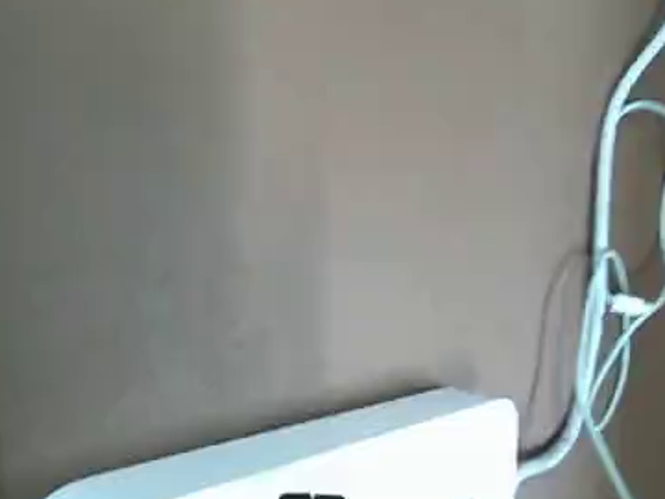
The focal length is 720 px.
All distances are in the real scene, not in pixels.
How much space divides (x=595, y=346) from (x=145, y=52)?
0.993 ft

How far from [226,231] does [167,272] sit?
23mm

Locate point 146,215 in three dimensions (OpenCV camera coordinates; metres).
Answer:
(-0.047, -0.008, 0.185)

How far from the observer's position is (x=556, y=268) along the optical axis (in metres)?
0.365

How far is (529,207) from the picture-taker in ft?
1.113

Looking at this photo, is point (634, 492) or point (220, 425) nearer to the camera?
point (220, 425)

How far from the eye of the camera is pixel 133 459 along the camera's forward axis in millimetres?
183

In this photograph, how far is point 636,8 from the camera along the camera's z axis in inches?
16.94

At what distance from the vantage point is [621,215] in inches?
16.81

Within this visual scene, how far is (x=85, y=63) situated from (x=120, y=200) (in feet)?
0.107

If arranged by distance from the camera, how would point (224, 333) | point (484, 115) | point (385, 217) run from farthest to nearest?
point (484, 115) → point (385, 217) → point (224, 333)

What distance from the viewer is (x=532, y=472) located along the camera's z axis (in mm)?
338

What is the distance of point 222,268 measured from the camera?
0.668 feet

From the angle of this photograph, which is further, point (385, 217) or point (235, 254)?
point (385, 217)

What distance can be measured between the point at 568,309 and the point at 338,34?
21.2 cm

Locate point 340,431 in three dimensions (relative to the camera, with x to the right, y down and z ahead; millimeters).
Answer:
(3, 56, 217)

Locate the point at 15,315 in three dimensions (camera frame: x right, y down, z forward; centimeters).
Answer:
(-7.0, 1.5, 16.0)

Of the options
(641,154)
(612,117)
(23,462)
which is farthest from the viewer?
(641,154)

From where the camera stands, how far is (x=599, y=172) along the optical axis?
0.394m

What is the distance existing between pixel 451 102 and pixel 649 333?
0.276 metres

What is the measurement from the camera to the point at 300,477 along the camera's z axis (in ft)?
0.622

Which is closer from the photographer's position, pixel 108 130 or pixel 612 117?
pixel 108 130

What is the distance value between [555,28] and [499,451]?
0.208 m
